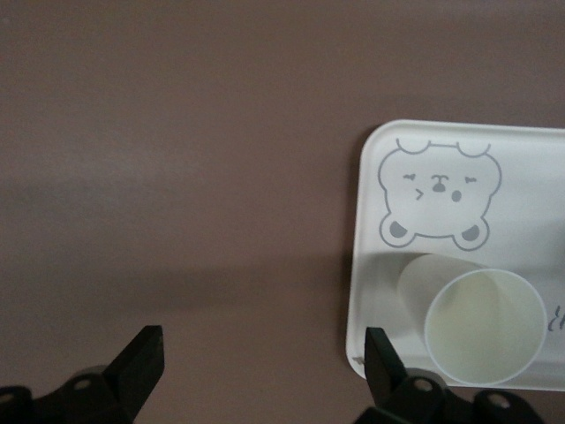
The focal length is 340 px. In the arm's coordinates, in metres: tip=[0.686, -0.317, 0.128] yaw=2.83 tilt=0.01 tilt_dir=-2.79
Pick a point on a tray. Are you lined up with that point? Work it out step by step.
Tray: pixel (538, 160)
Where the gripper would land: (272, 276)
Offset right in the picture ≈ 0.224 m
Offset up in the picture ≈ 0.094 m
Picture right, in the arm's axes = (cos(yaw), sin(yaw)) = (cos(2.83), sin(2.83)) = (-0.952, 0.307)
Picture up, in the arm's axes = (-sin(yaw), cos(yaw)) = (-0.307, -0.952)
Move = offset right × picture right + offset up × picture up = 0.224 × (-0.952, 0.307) + 0.094 × (-0.307, -0.952) = (-0.242, -0.021) m
New position = tip + move = (0.686, -0.317) + (-0.242, -0.021) = (0.444, -0.338) m
Distance to move = √((-0.242)² + (-0.021)²) = 0.243 m
Lined up (within 0.02 m)? 0.243 ≥ 0.02, so no
